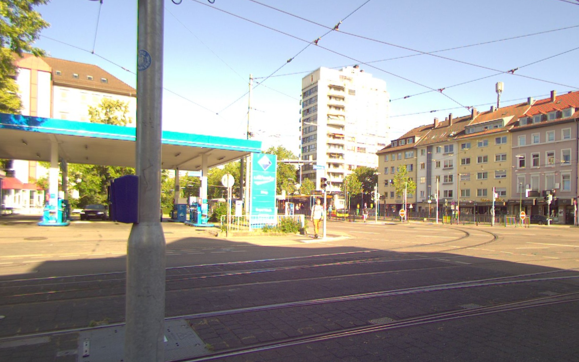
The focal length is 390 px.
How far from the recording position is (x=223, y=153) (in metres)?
27.4

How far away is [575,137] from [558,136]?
7.52ft

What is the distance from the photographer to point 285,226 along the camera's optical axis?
64.1 feet

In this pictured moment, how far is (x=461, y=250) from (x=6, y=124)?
66.4ft

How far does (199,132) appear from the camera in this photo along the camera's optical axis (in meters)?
22.9

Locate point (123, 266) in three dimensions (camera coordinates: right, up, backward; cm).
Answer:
(-355, -177, -859)

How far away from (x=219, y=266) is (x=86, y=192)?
1877 inches

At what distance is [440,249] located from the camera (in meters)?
12.3

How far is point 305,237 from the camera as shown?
17540 mm

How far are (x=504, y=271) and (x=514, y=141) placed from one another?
203 feet

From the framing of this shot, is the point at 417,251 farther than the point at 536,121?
No

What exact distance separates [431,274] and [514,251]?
5867 mm

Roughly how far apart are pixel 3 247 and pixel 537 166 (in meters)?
64.5

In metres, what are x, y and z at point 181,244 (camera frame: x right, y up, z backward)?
(-3.94, -2.26, -14.49)

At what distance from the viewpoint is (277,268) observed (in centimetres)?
820

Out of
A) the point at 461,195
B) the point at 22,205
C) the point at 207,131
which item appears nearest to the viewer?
the point at 207,131

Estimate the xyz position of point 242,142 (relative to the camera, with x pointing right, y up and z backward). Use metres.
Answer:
(-2.85, 2.21, -24.09)

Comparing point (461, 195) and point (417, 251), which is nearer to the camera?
point (417, 251)

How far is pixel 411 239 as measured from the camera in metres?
16.3

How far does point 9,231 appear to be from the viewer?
16.7m

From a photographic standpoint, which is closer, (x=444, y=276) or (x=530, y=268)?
(x=444, y=276)

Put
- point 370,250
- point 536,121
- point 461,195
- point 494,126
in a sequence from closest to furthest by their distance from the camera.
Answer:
point 370,250 < point 536,121 < point 494,126 < point 461,195

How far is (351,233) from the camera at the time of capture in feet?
67.5
